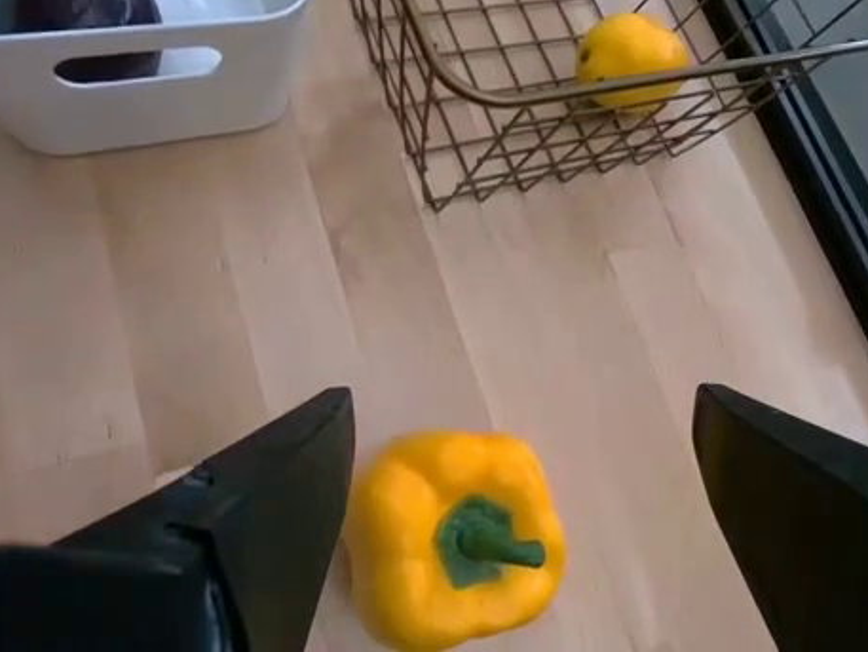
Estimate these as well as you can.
Operator: How far left or right should I steer the arm to line up with the yellow bell pepper? Measure in mm. A rough figure will do.
Robot: left 15 mm
Operator: Need the vertical delta between the gripper's pointing axis and the yellow bell pepper in gripper coordinates. Measure in mm. A rough figure will do.
Robot: down 79 mm
Operator: How far must the jaws travel forward to reach the level of the yellow bell pepper? Measure in mm. A rough figure will do.
Robot: 62 mm
